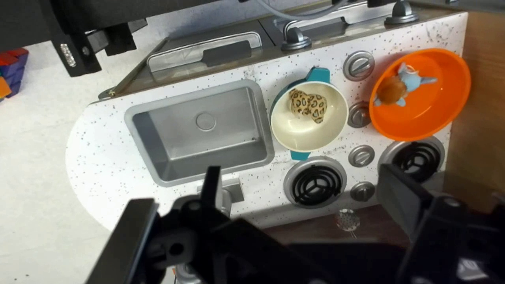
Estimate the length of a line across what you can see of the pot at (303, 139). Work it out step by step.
Actual size ≈ 12.1 cm
Edge pixels: (273, 134), (343, 95)
Size in pixels = √((343 − 273)² + (134 − 95)²) = 80 px
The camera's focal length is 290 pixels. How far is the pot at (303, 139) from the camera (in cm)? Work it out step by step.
Distance from the camera = focal length × actual size / size in pixels = 290 × 12.1 / 80 = 43.9 cm
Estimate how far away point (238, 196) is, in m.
0.613
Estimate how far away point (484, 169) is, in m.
0.506
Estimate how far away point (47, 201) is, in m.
1.273
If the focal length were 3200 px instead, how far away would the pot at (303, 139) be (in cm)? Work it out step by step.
Distance from the camera = focal length × actual size / size in pixels = 3200 × 12.1 / 80 = 484.0 cm
